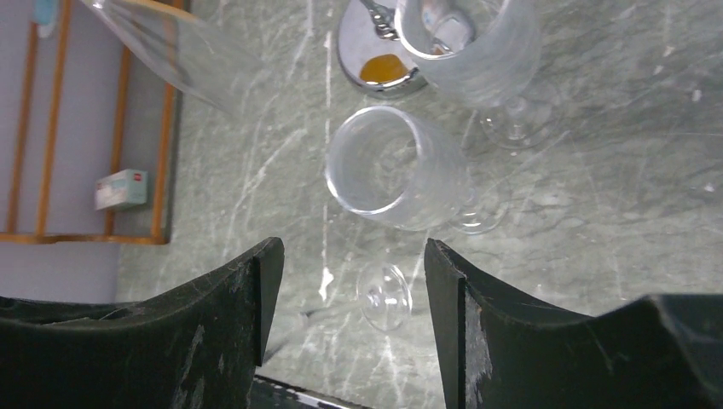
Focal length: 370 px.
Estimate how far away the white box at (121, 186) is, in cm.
61.3
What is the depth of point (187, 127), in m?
0.609
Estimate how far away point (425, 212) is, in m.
0.209
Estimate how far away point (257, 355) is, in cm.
11.6
